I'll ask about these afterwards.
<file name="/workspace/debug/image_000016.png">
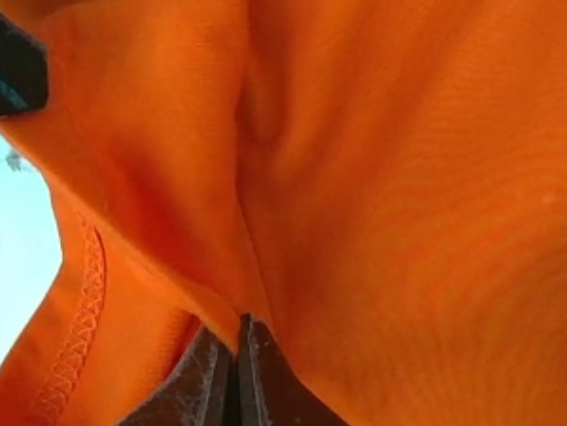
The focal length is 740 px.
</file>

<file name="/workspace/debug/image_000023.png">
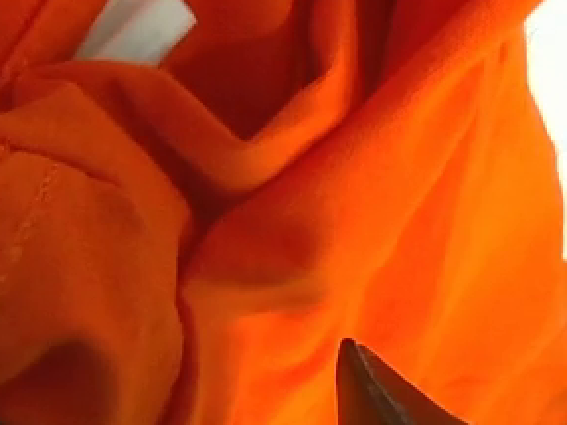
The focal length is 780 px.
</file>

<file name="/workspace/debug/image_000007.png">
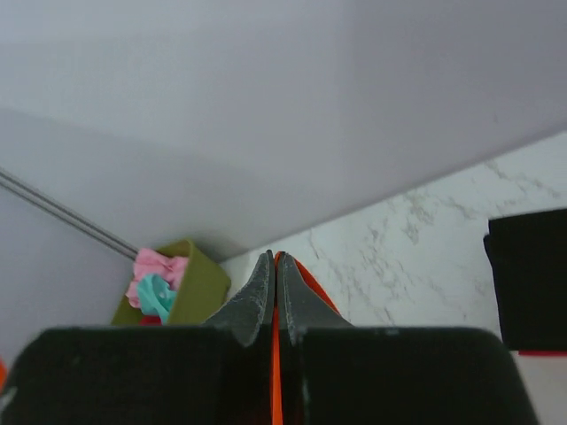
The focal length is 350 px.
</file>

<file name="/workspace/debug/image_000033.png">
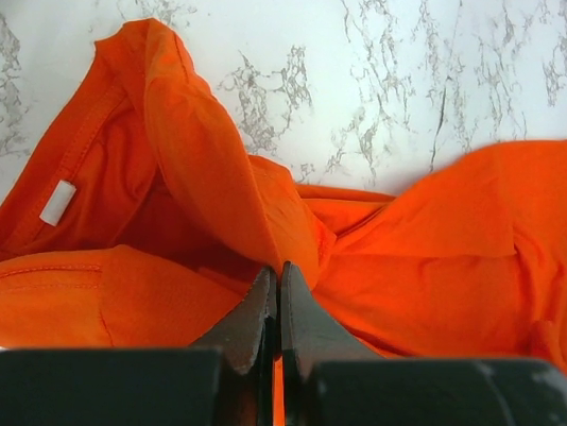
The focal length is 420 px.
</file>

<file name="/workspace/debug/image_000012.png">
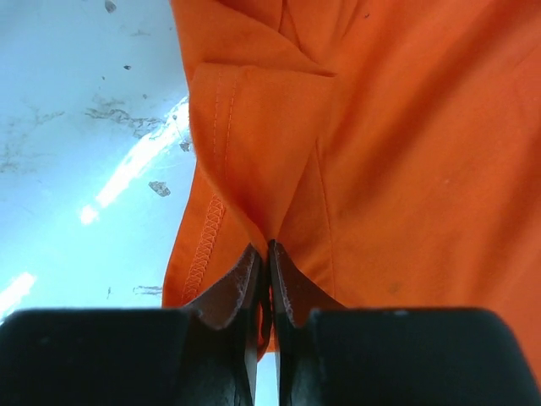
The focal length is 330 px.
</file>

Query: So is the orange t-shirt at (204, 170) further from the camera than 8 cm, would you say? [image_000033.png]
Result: yes
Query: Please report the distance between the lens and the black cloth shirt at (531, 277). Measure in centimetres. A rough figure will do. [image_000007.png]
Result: about 47 cm
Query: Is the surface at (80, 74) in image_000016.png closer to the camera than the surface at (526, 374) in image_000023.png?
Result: yes
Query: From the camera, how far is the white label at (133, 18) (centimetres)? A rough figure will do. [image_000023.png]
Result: about 12 cm
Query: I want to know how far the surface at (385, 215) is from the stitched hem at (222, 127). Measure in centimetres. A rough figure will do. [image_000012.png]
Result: about 9 cm
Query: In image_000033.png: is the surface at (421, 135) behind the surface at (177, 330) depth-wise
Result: yes
